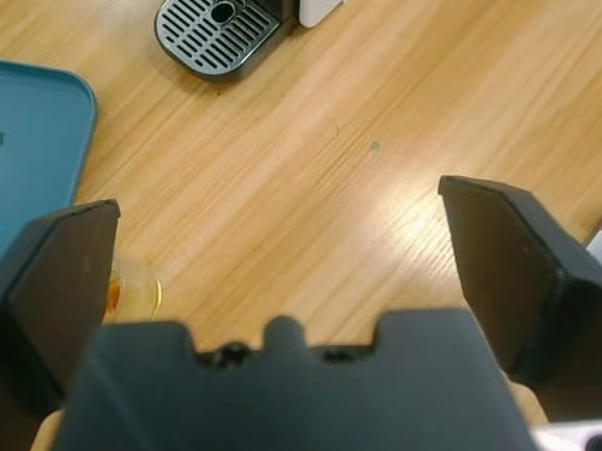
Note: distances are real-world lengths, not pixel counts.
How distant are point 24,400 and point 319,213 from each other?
26.1cm

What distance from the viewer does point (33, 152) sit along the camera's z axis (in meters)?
0.325

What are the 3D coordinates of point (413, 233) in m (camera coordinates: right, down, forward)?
(0.086, 0.006, 0.325)

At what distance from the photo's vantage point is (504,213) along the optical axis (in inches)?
3.70

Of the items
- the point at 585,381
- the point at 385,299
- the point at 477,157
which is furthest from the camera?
the point at 477,157

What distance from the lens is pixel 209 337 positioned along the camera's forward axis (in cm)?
30.5

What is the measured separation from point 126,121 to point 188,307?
16.0cm

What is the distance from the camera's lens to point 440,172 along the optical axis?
33.6 centimetres

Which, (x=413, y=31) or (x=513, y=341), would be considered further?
(x=413, y=31)

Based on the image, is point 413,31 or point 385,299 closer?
point 385,299

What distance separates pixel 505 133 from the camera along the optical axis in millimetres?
344

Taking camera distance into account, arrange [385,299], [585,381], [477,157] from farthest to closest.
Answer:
[477,157] → [385,299] → [585,381]

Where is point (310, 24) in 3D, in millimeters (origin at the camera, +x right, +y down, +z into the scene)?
(8, -164, 345)

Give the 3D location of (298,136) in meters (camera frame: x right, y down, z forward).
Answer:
(-0.002, -0.072, 0.338)

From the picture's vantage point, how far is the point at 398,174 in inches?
13.16

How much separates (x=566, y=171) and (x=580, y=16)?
0.141 meters

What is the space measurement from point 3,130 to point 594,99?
18.90 inches

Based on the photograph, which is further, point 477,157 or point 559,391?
point 477,157

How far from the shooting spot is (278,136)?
33.8 centimetres

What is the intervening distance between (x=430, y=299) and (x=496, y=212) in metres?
0.233

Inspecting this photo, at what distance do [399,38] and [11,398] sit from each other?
36.7 cm

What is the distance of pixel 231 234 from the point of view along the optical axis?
0.321 metres

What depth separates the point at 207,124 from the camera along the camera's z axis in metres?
0.338
